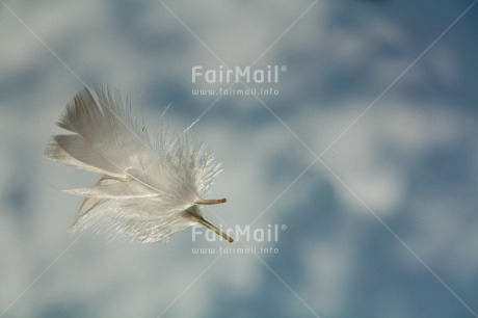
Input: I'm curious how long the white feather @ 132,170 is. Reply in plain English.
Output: 5.8 centimetres.
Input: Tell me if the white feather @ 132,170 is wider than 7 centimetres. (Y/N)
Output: N
